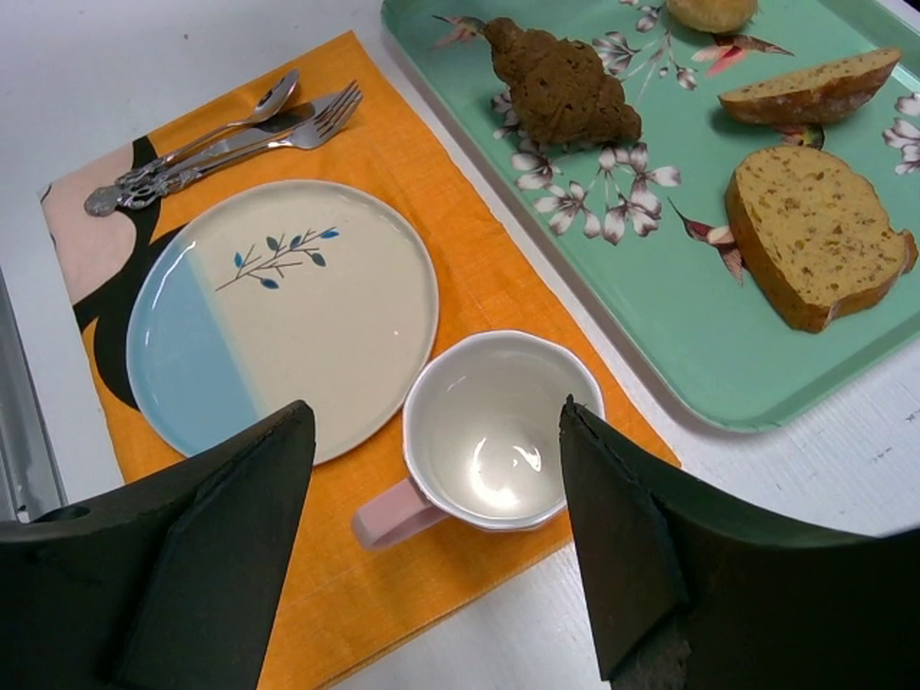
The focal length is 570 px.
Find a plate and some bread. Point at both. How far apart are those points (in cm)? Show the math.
Plate: pixel (295, 293), depth ≈ 37.7 cm
Bread: pixel (822, 250), depth ≈ 33.1 cm
Difference across the image ≈ 32.7 cm
Depth difference = 37.7 − 33.1 = 4.6 cm
Distance = √(difference across the image² + depth difference²) = √(32.7² + 4.6²) = 33.0 cm
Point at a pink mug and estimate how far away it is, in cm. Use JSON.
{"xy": [483, 406], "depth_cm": 28.7}
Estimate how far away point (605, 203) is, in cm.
38.5
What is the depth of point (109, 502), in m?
0.080
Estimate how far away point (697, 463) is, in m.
0.320
